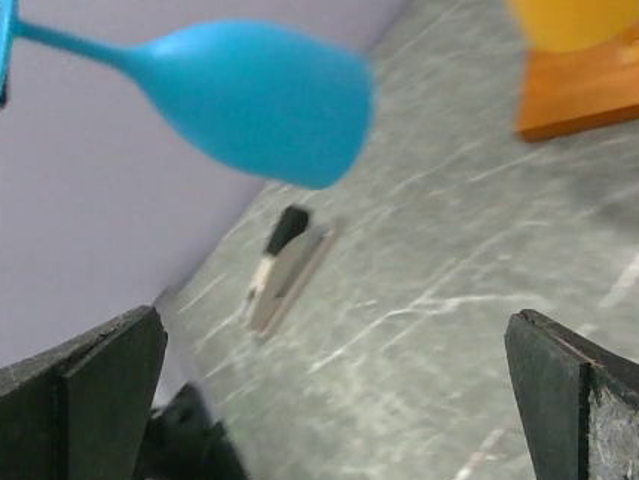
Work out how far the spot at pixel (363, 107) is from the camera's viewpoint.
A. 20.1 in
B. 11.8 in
B
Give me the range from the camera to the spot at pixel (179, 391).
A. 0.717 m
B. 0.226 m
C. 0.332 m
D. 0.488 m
A
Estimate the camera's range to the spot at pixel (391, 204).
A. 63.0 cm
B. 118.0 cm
A
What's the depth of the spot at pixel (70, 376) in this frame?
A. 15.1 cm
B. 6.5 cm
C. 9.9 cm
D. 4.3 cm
C
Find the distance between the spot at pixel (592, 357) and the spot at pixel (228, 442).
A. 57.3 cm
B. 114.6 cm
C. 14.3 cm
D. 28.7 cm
A
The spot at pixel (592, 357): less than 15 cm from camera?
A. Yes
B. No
A
